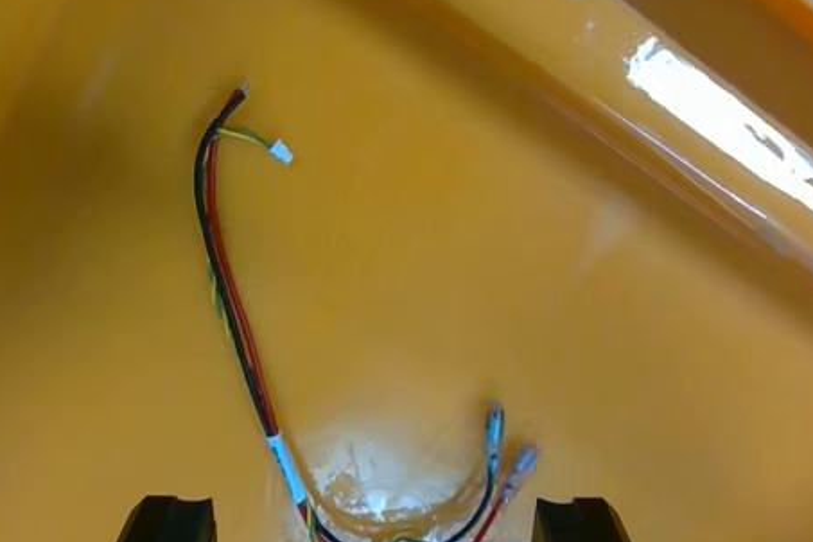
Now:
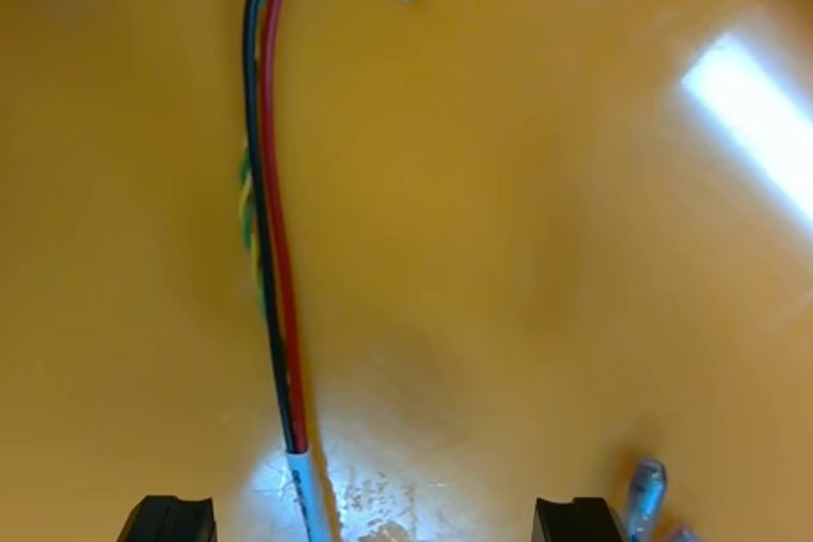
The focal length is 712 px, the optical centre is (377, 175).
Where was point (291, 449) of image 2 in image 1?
[268, 434]
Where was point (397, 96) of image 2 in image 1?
[292, 217]
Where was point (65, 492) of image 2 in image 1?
[132, 487]
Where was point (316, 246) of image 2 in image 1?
[262, 309]
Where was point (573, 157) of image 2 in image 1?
[403, 234]
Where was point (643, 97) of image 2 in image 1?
[435, 195]
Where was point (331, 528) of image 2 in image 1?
[303, 480]
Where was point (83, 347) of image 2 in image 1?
[130, 392]
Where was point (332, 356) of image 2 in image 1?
[285, 373]
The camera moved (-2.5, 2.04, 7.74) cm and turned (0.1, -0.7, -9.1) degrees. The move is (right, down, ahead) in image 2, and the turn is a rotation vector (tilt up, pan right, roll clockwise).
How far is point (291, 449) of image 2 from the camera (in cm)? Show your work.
Match in image 1: (268, 434)
Lens distortion: small
Corrected for the turn = (268, 434) rotated by (-0.1, 0.7, 9.1) degrees = (237, 415)
Disparity in x = 237 - 291 = -54 px
Pixels from centre = 237 - 377 = -140 px
Depth = (focal length * move right - pixels from centre * move ahead) / disparity = (712 * (-2.5) - (-140) * 7.74) / (-54) = (-1780 - (-1083.6)) / (-54) = -696.4 / (-54) = 12.9 cm
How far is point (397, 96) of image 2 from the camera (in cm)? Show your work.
Match in image 1: (292, 217)
Lens distortion: small
Corrected for the turn = (292, 217) rotated by (-0.1, 0.7, 9.1) degrees = (295, 205)
Disparity in y = 205 - 96 = 109 px
Pixels from centre = 205 - 175 = 30 px
Depth = (focal length * move down - pixels from centre * move ahead) / disparity = (712 * 2.04 - 30 * 7.74) / 109 = (1452.48 - 232.2) / 109 = 1220.28 / 109 = 11.2 cm
